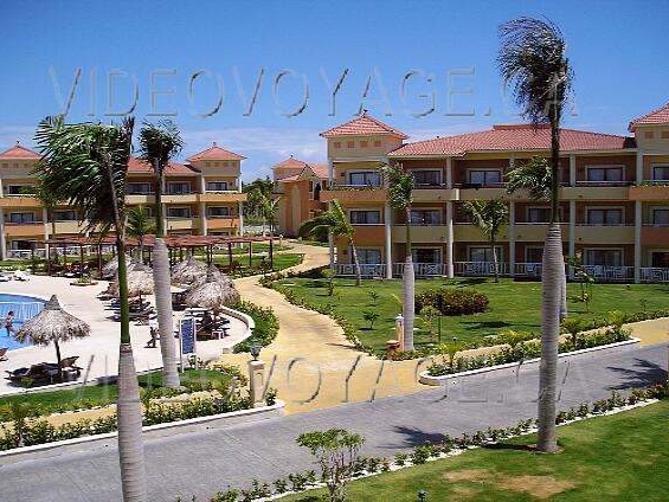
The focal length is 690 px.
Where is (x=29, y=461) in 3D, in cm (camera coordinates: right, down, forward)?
(-612, 421, 1396)

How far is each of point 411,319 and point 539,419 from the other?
8.42m

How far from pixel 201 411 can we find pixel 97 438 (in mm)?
2413

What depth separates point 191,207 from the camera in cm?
6393

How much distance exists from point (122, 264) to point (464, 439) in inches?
315

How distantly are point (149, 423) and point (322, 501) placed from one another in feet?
18.1

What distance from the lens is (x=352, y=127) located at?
146ft

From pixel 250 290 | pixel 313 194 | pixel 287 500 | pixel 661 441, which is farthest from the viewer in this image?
pixel 313 194

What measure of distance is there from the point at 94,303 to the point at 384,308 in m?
14.8

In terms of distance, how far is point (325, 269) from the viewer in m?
48.0

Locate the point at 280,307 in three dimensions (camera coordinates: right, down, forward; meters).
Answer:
(-2.58, 2.66, 32.92)

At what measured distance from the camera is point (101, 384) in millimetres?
19622

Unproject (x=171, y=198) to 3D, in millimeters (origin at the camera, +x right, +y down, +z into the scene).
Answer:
(-14477, -4668, 61625)

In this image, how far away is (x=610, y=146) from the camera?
41.6 m

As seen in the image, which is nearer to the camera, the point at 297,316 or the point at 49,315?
the point at 49,315

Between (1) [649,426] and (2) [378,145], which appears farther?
(2) [378,145]

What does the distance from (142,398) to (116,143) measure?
284 inches

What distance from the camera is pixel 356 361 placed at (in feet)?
72.1

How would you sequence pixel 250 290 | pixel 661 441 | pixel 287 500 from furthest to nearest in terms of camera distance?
pixel 250 290, pixel 661 441, pixel 287 500

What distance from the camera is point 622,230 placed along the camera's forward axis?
4143cm

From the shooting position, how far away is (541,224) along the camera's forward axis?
142ft

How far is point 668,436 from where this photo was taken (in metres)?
14.7

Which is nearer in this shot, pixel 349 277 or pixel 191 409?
pixel 191 409
